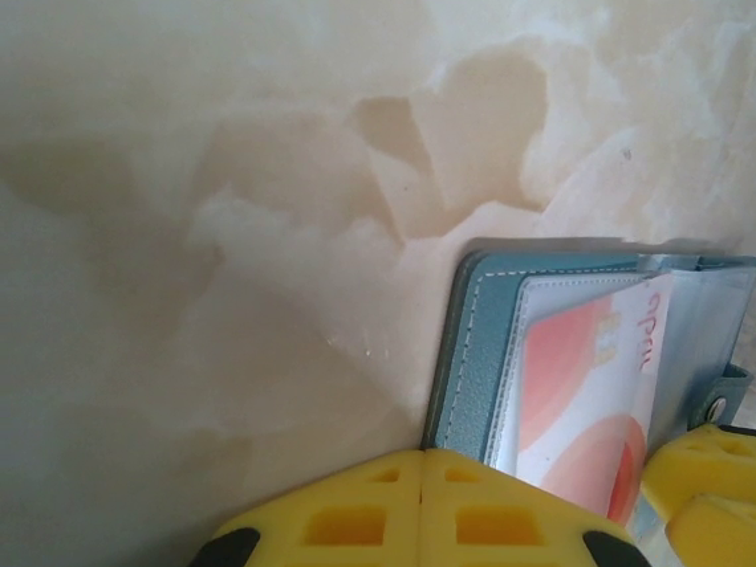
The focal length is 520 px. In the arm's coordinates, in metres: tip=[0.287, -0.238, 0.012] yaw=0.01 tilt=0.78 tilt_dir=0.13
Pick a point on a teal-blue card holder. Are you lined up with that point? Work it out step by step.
Teal-blue card holder: pixel (464, 359)
Spot straight below the gripper: (417, 472)
Gap right in the picture ≈ 0.007 m
Gap up in the picture ≈ 0.023 m
Picture right, in the arm's axes = (cos(yaw), sin(yaw)) = (cos(0.01), sin(0.01)) = (1.000, 0.010)
Picture up, in the arm's axes = (-sin(yaw), cos(yaw)) = (-0.010, 1.000)
Move = gap right × picture right + gap up × picture up = 0.007 × (1.000, 0.010) + 0.023 × (-0.010, 1.000) = (0.007, 0.023) m
Target = tip + move = (0.287, -0.238) + (0.007, 0.023) = (0.294, -0.215) m
Length of the move = √(0.007² + 0.023²) = 0.024 m
Lined up (within 0.02 m)? 0.024 ≥ 0.02, so no
